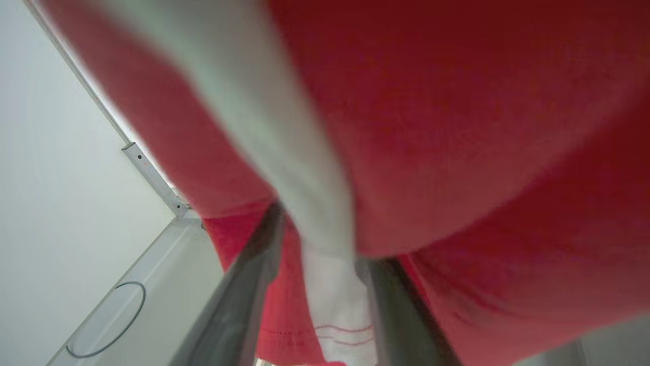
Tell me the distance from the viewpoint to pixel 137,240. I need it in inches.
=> 33.2
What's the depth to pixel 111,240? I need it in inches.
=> 30.6
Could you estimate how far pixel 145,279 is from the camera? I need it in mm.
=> 852
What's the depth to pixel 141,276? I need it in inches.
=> 33.7
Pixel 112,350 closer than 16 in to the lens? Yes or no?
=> No.
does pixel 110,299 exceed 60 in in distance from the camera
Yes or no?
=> No.
